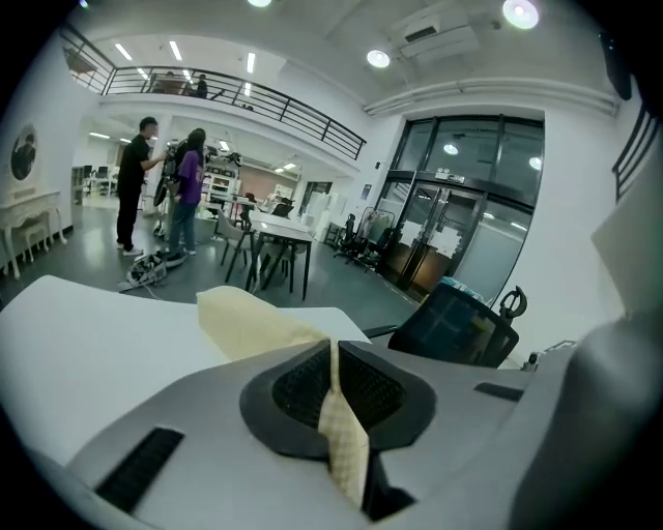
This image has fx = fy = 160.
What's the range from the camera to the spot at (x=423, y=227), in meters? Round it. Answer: I'd estimate 3.1 metres.
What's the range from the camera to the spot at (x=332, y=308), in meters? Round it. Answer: I'd estimate 0.6 metres.
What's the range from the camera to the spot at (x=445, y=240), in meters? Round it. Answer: I'd estimate 2.7 metres.
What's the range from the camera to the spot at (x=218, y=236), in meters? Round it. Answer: I'd estimate 2.5 metres.
